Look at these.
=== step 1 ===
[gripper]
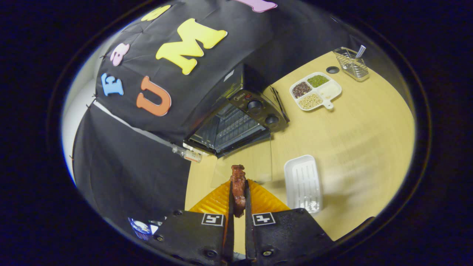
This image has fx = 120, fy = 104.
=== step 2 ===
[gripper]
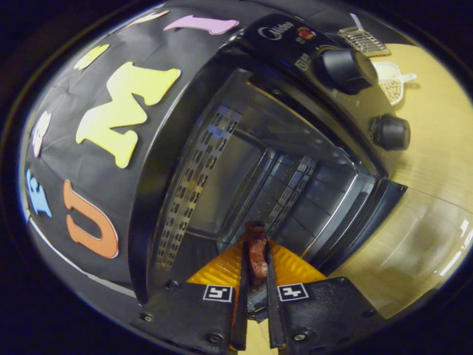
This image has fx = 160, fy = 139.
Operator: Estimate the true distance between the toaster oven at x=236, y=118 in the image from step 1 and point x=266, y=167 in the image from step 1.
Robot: approx 26.1 centimetres
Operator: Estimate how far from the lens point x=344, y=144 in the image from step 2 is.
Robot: Looks like 10.3 centimetres.
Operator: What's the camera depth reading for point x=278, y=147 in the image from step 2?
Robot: Somewhere near 23.9 centimetres.
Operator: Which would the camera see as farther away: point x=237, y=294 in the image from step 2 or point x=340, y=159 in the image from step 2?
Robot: Point x=340, y=159 in the image from step 2 is further.
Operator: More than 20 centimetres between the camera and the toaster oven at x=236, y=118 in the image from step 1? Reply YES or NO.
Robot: YES
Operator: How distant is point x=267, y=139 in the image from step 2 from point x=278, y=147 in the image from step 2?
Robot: It comes to 2.3 centimetres.
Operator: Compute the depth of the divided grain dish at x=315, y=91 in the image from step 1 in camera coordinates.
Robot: About 29.0 centimetres.
